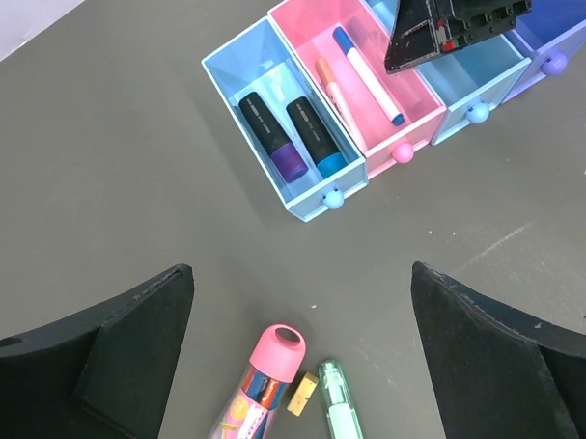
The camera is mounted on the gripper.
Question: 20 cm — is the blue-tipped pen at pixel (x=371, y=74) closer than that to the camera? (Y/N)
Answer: N

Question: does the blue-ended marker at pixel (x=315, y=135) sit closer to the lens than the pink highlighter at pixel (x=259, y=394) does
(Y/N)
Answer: N

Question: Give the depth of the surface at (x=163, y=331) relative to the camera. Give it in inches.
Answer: 4.7 in

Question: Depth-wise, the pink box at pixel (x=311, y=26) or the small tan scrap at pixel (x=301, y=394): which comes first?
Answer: the small tan scrap

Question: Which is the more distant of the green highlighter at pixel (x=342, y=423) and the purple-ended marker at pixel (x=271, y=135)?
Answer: the purple-ended marker

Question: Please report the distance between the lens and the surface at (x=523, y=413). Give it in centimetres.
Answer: 7.1 cm

